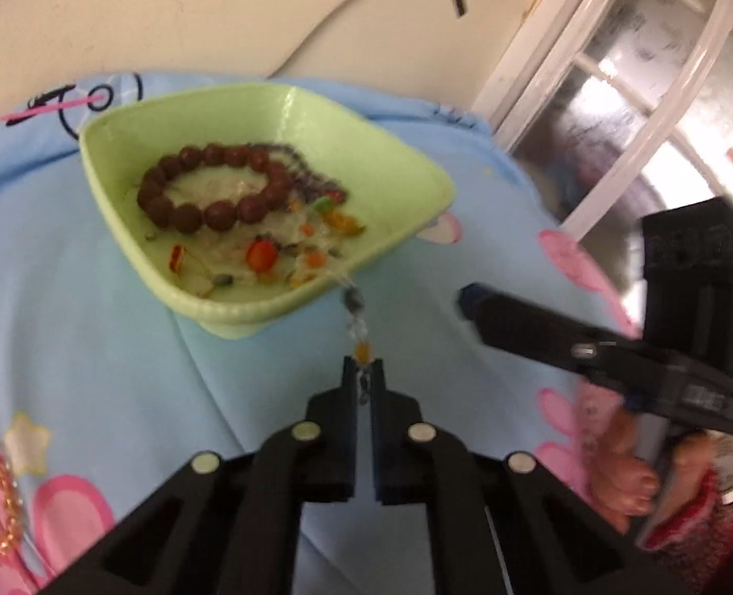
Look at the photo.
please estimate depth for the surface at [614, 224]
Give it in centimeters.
~39.7 centimeters
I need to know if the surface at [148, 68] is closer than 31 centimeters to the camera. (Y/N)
Y
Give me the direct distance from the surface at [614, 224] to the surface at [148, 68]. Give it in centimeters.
~62.4 centimeters
